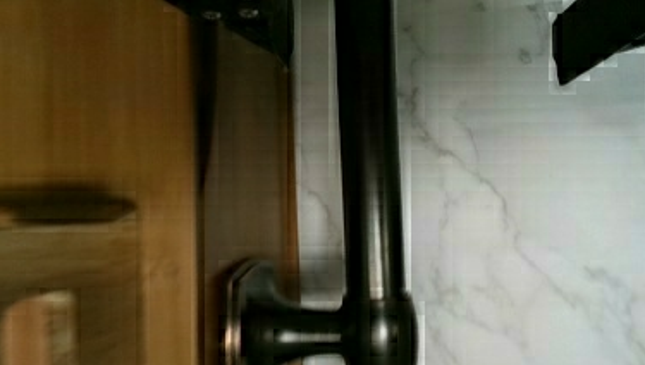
Prompt: Which is the more faraway one, point <640, 283> or point <169, 226>?
Response: point <640, 283>

Prompt: Please estimate how far point <499, 321> lies from point <640, 283>.
Response: roughly 6.5 centimetres

Prompt: Give the depth of point <499, 321> relative to the camera.
Response: roughly 25.7 centimetres

Prompt: Looking at this photo, what's the depth of point <618, 71>?
Response: roughly 24.8 centimetres

Prompt: What margin of depth does point <165, 81> have over point <67, 362>?
Response: roughly 3.3 centimetres

